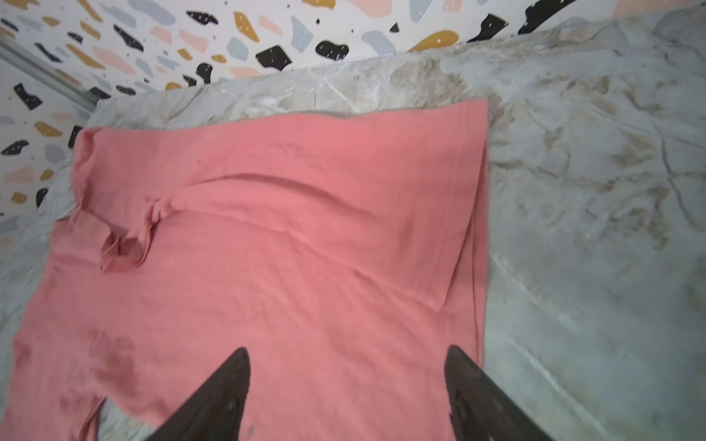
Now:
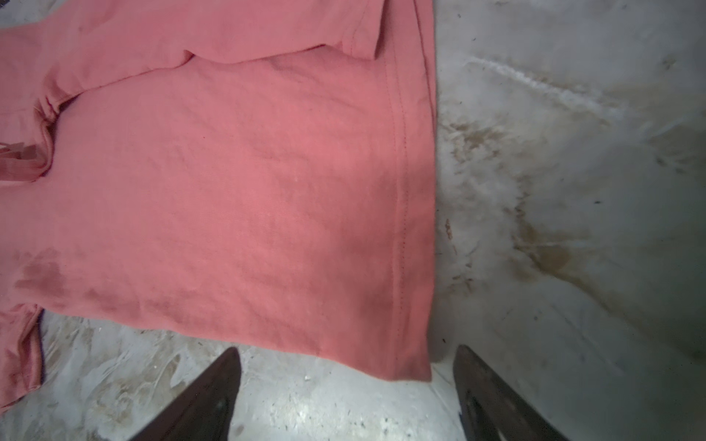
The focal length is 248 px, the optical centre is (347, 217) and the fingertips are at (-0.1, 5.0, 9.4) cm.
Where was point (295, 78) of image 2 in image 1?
[371, 291]
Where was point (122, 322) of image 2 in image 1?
out of view
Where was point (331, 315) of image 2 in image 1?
out of view
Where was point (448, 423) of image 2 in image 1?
out of view
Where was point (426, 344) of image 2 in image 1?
out of view
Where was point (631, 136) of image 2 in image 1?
out of view
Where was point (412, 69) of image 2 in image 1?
[466, 333]
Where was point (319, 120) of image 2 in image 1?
[387, 338]
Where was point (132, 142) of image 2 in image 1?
[222, 276]
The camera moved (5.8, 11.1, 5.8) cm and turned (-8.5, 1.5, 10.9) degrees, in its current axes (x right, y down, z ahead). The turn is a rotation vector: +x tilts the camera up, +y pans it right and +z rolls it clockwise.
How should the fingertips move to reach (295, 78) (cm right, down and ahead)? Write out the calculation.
Same point in image 1: (371, 291)
Lens distortion: small, but non-square pixels can throw off triangulation
Depth by eye ≈ 16.8 cm
Right of the camera ≈ -3.5 cm
Down from the camera ≈ -8.8 cm
Offset = (right, down, depth) - fingertips = (-3.5, -8.8, 16.8) - (-0.1, 5.0, 9.4) = (-3.4, -13.8, 7.4) cm
Would closing now pinch that exact spot? no
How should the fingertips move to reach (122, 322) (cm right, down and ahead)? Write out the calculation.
Same point in image 1: out of view, so can't triangulate
Depth by eye ≈ 19.9 cm
Right of the camera ≈ -18.1 cm
Down from the camera ≈ 7.8 cm
Offset = (right, down, depth) - fingertips = (-18.1, 7.8, 19.9) - (-0.1, 5.0, 9.4) = (-18.0, 2.8, 10.5) cm
Would closing now pinch that exact spot? no
